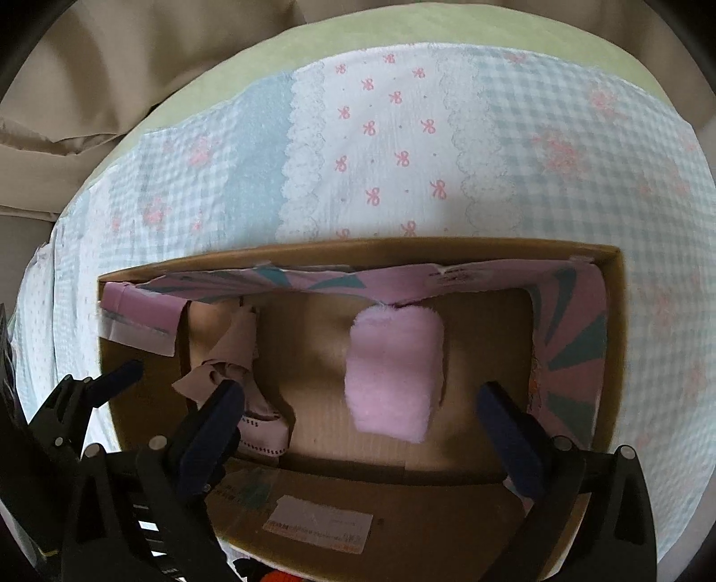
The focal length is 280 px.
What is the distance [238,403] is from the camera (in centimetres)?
10.3

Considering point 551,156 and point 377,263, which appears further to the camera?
point 551,156

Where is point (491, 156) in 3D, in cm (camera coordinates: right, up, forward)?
(9.9, 11.2, 16.6)

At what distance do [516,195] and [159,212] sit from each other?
36.8 centimetres

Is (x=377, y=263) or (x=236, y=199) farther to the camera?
(x=236, y=199)

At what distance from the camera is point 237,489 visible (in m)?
0.159

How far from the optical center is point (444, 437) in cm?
17.0

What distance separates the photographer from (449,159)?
175mm

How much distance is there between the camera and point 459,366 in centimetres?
16.7

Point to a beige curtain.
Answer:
(112, 67)

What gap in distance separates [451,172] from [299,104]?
0.530 ft

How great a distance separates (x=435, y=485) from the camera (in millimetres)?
170

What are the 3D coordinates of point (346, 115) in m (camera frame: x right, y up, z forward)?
(-0.010, 0.165, 0.195)

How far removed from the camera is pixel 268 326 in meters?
0.206

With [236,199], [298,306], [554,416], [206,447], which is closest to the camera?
[206,447]

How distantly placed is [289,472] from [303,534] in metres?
0.065

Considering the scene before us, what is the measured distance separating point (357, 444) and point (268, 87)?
35.9 centimetres

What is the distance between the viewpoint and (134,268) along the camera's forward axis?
12.6 cm
